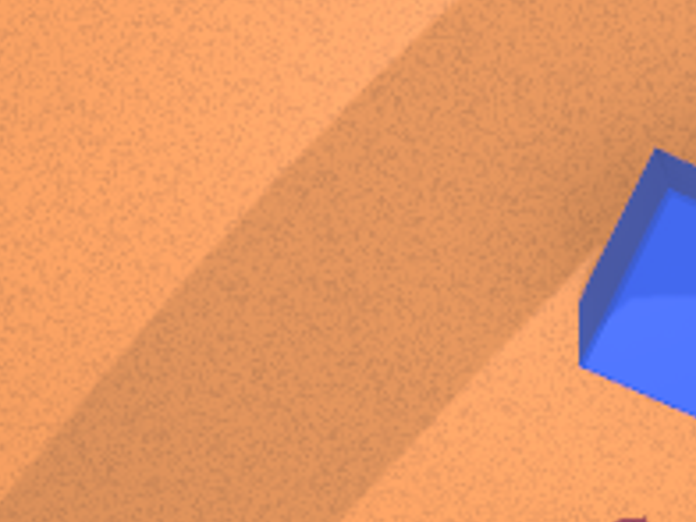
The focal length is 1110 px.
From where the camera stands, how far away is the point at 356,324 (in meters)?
0.329

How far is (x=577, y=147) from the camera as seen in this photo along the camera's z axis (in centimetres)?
30.0

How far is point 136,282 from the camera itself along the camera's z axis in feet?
1.109

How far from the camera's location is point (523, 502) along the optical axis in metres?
0.335
